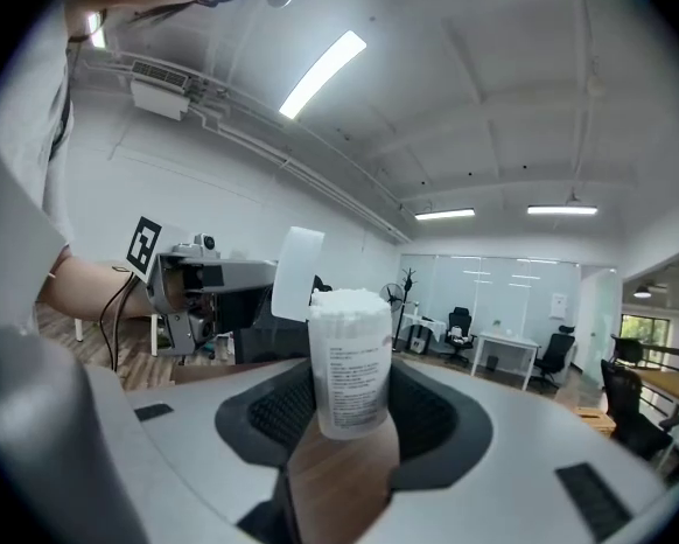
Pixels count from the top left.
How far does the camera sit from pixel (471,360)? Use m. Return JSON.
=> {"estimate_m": 2.91}
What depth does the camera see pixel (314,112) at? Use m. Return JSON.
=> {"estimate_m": 2.37}
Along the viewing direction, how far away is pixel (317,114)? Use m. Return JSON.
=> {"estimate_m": 2.41}
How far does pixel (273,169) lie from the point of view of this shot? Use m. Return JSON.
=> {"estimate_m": 2.76}
